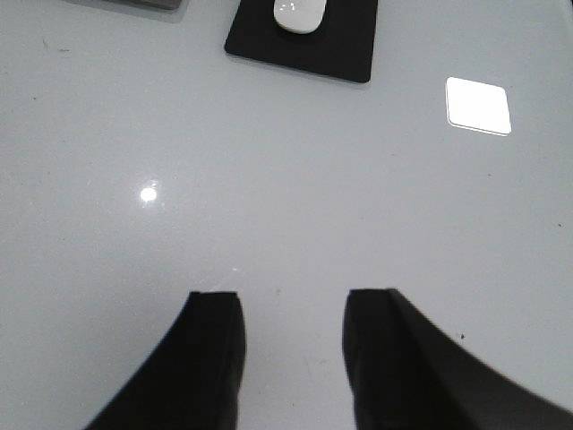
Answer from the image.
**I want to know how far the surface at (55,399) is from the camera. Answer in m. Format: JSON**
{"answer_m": 0.293}

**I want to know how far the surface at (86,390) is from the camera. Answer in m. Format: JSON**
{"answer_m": 0.298}

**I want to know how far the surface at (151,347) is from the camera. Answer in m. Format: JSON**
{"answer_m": 0.317}

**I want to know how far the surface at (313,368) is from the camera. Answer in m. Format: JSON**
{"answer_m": 0.324}

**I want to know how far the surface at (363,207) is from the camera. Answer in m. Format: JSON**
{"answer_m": 0.403}

